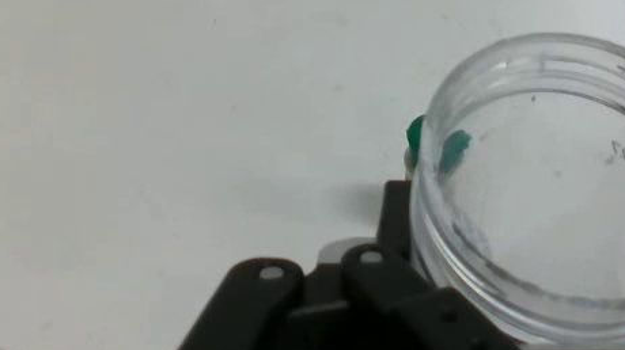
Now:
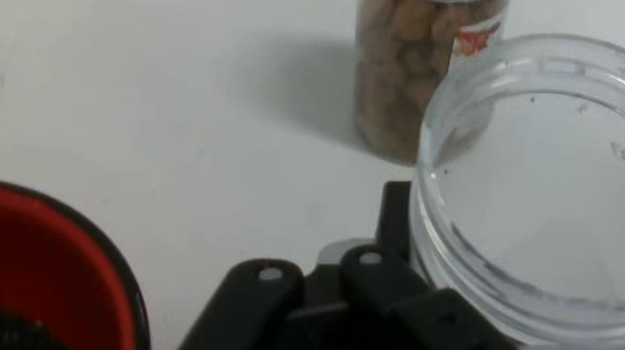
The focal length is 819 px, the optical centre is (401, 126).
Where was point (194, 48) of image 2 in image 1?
hidden
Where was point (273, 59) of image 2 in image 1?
hidden
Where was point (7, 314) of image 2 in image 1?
out of view
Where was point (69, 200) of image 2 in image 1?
out of view
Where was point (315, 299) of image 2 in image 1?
on the gripper
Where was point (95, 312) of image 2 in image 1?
out of view
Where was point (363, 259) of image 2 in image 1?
on the gripper
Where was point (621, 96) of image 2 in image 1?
moved
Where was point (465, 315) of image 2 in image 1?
on the gripper
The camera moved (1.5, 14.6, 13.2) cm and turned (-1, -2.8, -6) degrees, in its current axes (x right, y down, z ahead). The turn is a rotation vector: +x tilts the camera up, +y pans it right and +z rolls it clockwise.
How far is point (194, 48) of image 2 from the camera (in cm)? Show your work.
Match in image 1: hidden, so can't triangulate
Depth ≈ 42.9 cm
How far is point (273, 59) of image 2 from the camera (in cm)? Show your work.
Match in image 1: hidden, so can't triangulate
Depth ≈ 42.9 cm
